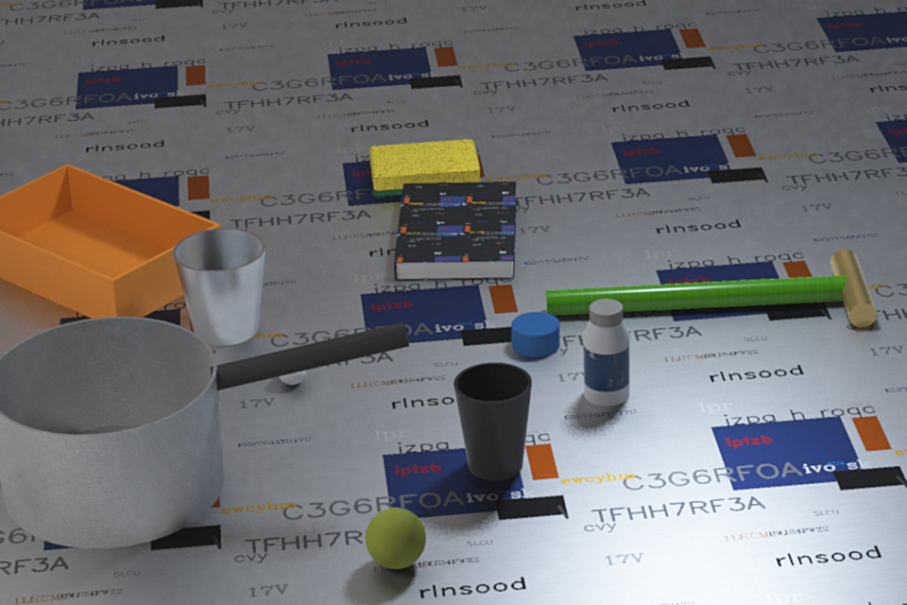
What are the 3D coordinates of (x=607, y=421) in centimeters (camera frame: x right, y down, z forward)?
(14.0, 10.8, 231.8)

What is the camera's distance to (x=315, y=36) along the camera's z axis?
10.194 ft

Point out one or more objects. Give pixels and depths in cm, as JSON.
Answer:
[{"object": "cup", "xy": [222, 283], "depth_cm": 241.7}, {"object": "pot", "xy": [125, 393], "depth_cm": 232.0}]

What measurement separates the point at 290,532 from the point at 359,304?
0.396m

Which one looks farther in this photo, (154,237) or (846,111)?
(846,111)

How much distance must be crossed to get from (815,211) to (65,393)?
831 millimetres

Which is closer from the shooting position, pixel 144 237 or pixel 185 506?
pixel 185 506

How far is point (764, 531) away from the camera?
2.156m

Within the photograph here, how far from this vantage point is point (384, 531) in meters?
2.101

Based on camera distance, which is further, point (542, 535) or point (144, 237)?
point (144, 237)

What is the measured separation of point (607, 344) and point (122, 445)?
0.463m

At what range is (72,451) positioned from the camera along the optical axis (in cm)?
212.1

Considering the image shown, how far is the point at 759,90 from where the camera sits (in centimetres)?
292.5

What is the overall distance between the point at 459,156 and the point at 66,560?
774 mm

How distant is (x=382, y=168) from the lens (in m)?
2.728

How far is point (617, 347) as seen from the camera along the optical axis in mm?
2312

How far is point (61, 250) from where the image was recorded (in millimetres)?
2641

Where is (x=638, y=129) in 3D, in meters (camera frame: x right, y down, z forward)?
(0.206, -0.193, 2.845)
